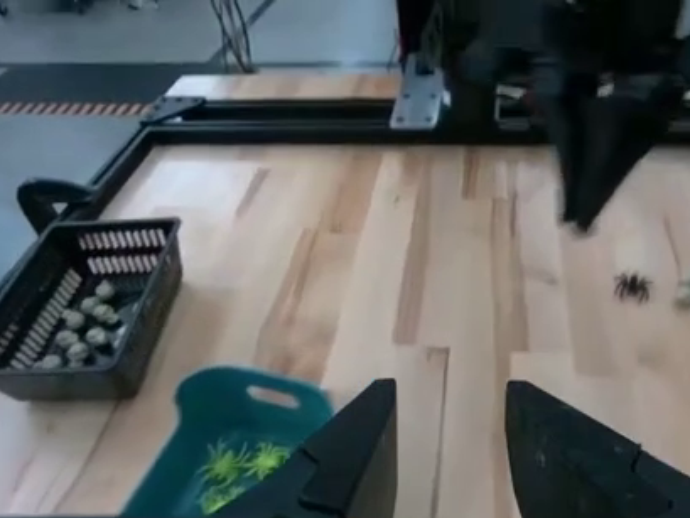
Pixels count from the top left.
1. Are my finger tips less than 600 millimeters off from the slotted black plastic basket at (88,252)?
Yes
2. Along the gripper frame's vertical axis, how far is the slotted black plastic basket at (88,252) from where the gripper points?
Down by 56 millimeters
